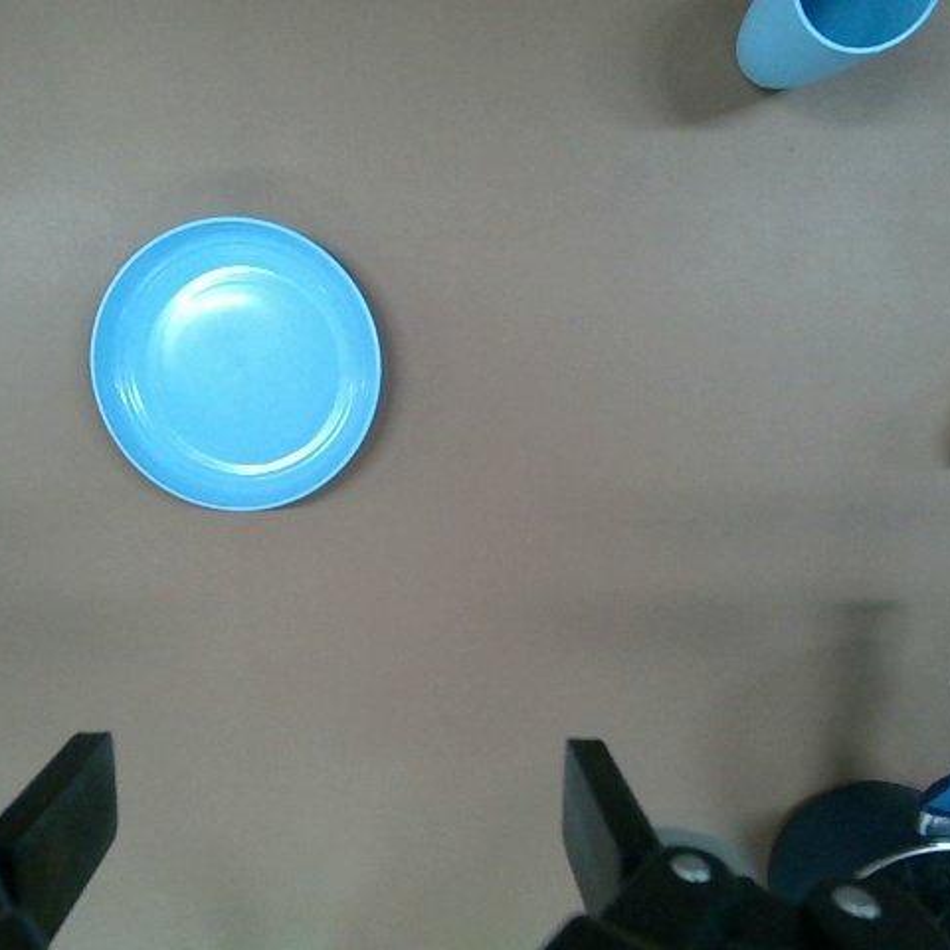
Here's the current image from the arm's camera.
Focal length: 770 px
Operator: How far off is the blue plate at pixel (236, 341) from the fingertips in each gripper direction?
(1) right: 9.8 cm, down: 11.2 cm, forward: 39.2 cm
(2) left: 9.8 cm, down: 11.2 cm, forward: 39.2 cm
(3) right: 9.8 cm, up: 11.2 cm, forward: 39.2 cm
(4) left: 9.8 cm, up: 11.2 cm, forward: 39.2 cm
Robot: 4
